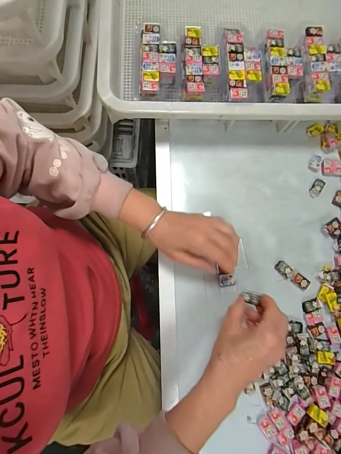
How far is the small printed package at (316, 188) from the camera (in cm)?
43.3
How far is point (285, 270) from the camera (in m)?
0.401
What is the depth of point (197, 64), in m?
0.387
